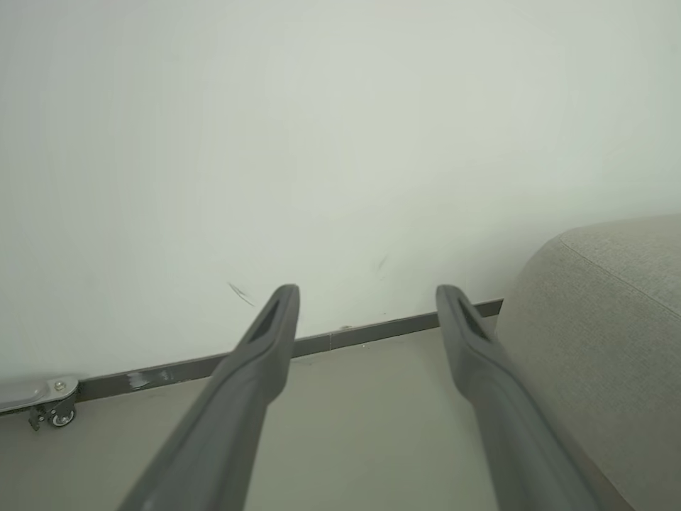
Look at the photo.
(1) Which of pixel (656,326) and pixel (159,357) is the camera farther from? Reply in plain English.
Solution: Pixel (159,357), by depth.
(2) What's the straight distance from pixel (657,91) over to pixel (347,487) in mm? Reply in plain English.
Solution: It comes to 963 mm.
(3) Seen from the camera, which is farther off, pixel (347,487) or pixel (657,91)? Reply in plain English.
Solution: That would be pixel (657,91).
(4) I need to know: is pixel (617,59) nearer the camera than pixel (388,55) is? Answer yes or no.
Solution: no
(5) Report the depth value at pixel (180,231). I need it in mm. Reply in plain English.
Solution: 570 mm.
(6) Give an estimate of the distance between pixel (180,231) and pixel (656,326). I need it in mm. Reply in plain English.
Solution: About 651 mm, straight-line.
